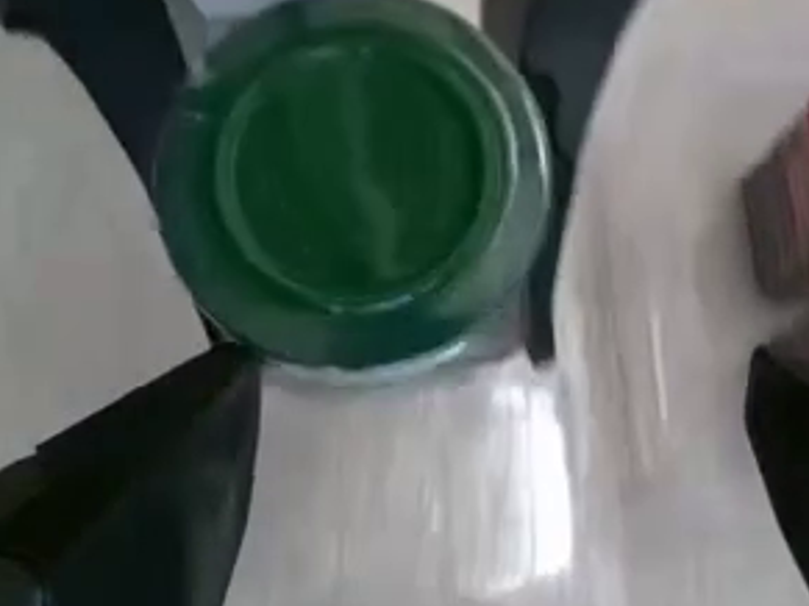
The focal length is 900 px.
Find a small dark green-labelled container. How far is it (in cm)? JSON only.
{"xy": [354, 145], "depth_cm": 10.4}
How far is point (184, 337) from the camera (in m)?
0.402
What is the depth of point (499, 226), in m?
0.103
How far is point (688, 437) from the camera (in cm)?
39.5
